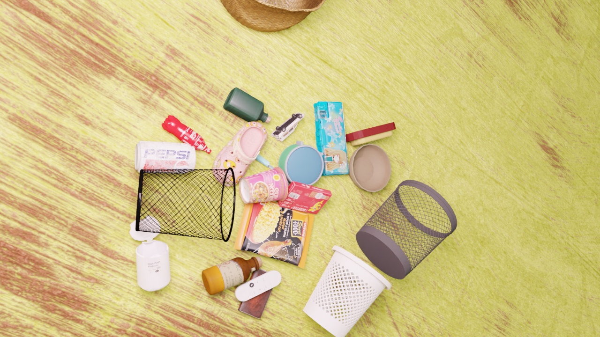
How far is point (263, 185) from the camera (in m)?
1.117
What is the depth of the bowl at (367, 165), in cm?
136.5
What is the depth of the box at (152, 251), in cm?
103.9
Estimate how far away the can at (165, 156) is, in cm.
106.8
